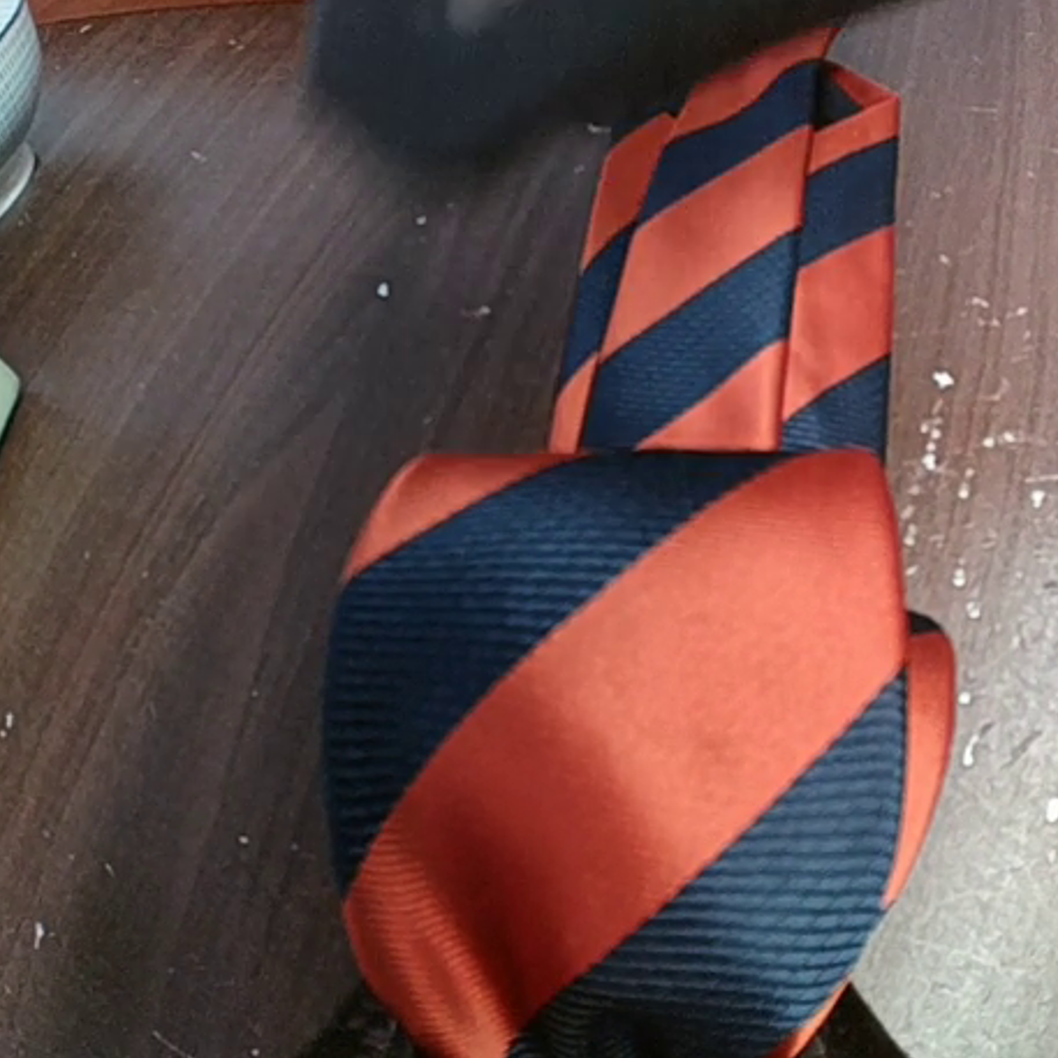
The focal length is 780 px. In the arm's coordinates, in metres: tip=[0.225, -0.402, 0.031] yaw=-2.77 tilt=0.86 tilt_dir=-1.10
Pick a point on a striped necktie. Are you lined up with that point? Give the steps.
Striped necktie: pixel (644, 700)
Where the gripper would land, going straight down: (603, 929)
Offset right in the image ≈ 0.009 m
Offset up in the image ≈ 0.023 m
Image right, in the arm's axes = (cos(yaw), sin(yaw)) = (cos(-2.77), sin(-2.77)) = (-0.932, -0.363)
Image up, in the arm's axes = (-sin(yaw), cos(yaw)) = (0.363, -0.932)
Move = offset right · image right + offset up · image up = 0.009 · (-0.932, -0.363) + 0.023 · (0.363, -0.932) = (0.000, -0.025) m
Target = tip + move = (0.225, -0.402) + (0.000, -0.025) = (0.225, -0.427) m
Length of the move = √(0.000² + (-0.025)²) = 0.025 m
Lined up (within 0.02 m)? 0.025 ≥ 0.02, so no
